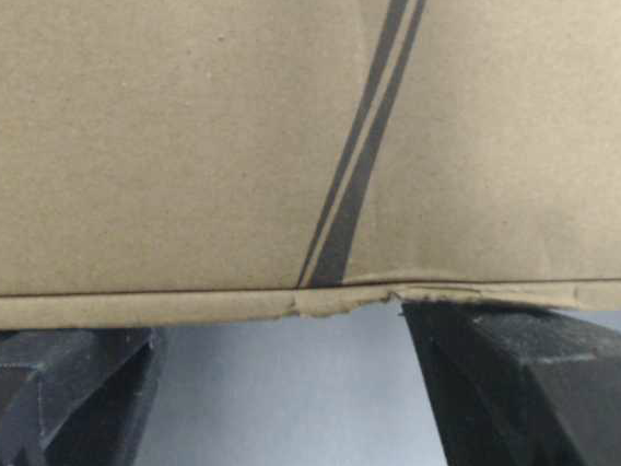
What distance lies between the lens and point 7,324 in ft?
0.33

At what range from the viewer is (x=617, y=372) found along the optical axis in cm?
8.4

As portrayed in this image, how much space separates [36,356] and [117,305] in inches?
0.56

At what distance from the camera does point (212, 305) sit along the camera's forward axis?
103mm

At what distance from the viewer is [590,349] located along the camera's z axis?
0.09 metres

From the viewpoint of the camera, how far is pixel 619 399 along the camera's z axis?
8.0 cm

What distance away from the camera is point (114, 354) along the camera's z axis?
11.5cm

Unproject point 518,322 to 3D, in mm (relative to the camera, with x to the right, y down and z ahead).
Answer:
(31, 13, 104)

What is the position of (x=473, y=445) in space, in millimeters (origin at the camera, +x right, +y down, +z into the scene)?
(29, 37, 122)

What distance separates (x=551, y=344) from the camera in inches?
3.65

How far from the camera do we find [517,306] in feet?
0.37

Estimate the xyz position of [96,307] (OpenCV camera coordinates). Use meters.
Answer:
(-0.031, 0.011, 0.101)

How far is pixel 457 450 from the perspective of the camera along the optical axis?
130 millimetres

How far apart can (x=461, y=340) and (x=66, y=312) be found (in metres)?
0.06
